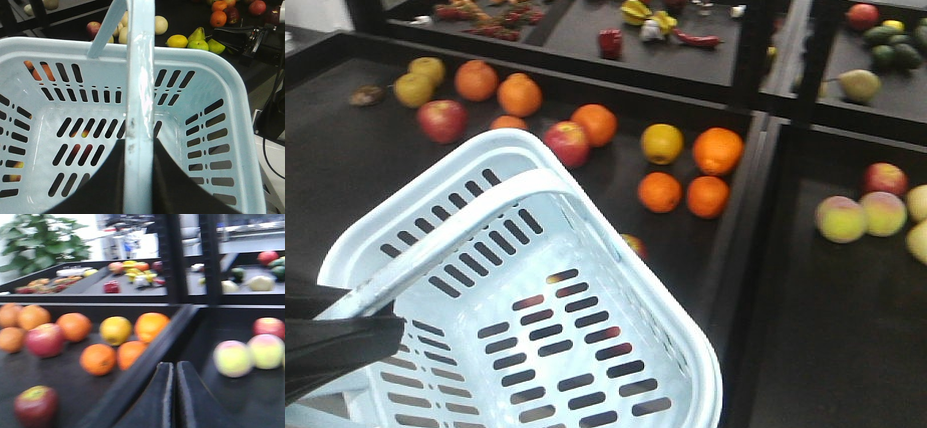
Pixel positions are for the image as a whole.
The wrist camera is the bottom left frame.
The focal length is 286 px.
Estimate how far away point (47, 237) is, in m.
2.704
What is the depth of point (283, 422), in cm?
48.1
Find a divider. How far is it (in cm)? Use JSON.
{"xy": [136, 373], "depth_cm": 54.9}
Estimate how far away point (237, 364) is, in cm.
59.2
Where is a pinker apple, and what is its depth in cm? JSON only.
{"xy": [44, 340], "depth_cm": 77.4}
